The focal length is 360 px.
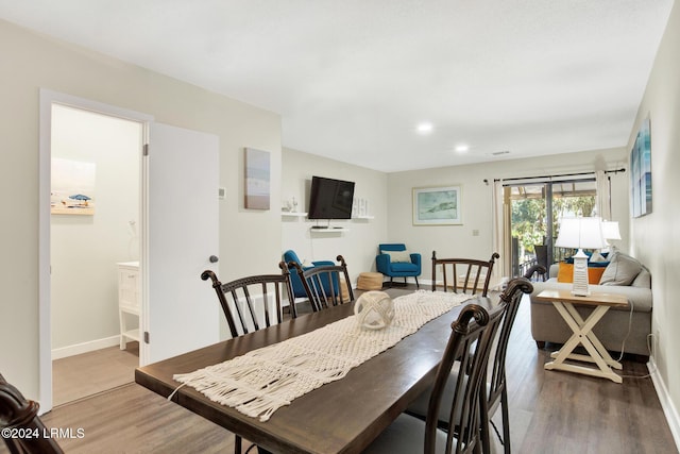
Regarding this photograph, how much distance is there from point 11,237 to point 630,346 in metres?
4.67

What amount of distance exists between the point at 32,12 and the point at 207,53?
95cm

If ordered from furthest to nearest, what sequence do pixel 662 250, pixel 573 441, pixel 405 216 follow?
pixel 405 216 → pixel 662 250 → pixel 573 441

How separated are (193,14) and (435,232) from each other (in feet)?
20.0

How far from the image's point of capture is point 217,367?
4.02 ft

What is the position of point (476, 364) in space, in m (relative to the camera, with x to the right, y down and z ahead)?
(0.41, 0.42, 1.10)

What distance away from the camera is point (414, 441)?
122 cm

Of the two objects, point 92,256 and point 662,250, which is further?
point 92,256

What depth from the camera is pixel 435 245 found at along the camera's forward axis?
290 inches

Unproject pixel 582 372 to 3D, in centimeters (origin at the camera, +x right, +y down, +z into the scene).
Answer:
(195, 117, 293)

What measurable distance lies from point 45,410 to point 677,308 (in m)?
3.86

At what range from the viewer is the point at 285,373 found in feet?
3.82

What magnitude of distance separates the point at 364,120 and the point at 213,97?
1671 millimetres

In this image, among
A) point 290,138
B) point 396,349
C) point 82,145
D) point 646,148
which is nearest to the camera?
point 396,349

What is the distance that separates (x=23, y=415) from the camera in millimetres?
497

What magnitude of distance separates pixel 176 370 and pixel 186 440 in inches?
44.4

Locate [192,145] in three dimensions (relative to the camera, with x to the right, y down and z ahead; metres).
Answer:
(-1.22, -0.68, 3.02)

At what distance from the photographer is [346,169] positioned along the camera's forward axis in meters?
6.83

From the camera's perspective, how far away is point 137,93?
2.74m

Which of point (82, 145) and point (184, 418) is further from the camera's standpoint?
point (82, 145)

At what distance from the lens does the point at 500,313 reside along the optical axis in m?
1.15

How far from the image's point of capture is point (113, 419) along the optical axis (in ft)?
7.47

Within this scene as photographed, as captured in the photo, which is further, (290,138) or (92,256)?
(290,138)
